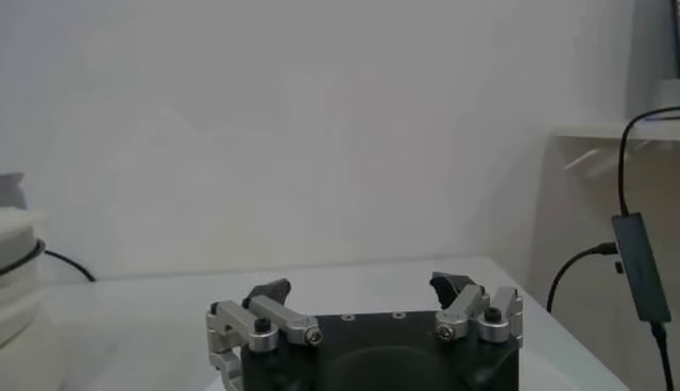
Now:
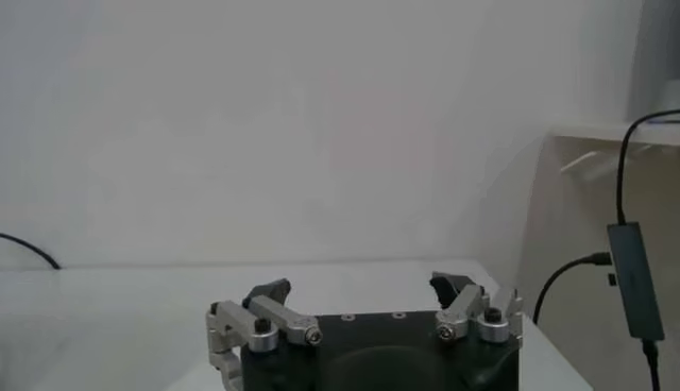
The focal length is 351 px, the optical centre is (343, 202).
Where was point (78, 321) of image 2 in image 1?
[122, 327]
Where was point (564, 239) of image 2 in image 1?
[572, 233]
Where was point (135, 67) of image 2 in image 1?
[163, 89]
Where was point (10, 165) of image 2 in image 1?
[48, 185]
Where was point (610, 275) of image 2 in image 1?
[617, 263]
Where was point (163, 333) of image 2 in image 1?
[203, 334]
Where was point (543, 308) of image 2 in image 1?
[555, 297]
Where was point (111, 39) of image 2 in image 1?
[140, 65]
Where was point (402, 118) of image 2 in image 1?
[413, 125]
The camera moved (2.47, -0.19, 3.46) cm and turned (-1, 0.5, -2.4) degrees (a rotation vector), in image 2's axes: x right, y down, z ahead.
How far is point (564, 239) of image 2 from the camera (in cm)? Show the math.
Same point in image 1: (572, 233)
Lens distortion: small
Corrected for the turn = (572, 233) rotated by (1, -0.5, 2.4) degrees = (566, 236)
Disparity in y = 236 − 239 = -3 px, too small to triangulate
Depth ≈ 57.2 cm
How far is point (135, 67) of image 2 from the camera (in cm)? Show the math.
Same point in image 1: (163, 89)
Lens distortion: small
Corrected for the turn = (163, 89) rotated by (1, -0.5, 2.4) degrees = (163, 74)
Disparity in x = 163 − 135 = 28 px
Pixels from centre = 163 − 343 = -180 px
Depth = (focal length × move right − pixels from centre × move ahead) / disparity = (351 × 2.47 − (-180) × 3.46) / 28 = (866.97 − (-622.8)) / 28 = 1489.77 / 28 = 53.2 cm
